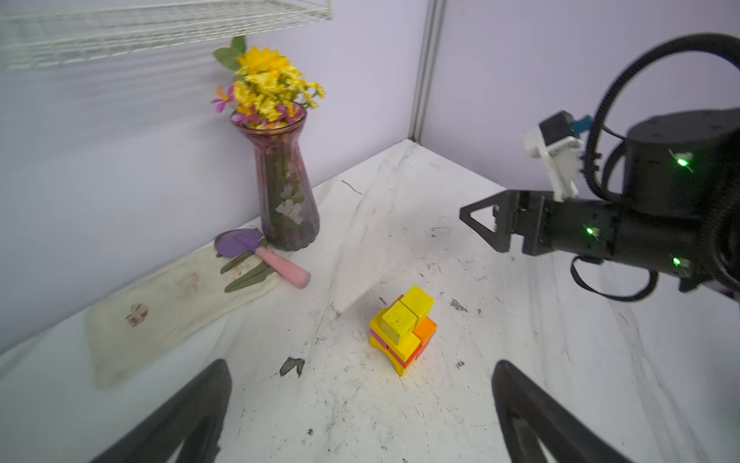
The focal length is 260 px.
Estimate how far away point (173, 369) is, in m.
0.333
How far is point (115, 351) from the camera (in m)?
0.336
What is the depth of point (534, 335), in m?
0.380
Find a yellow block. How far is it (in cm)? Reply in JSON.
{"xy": [420, 303], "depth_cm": 30.9}
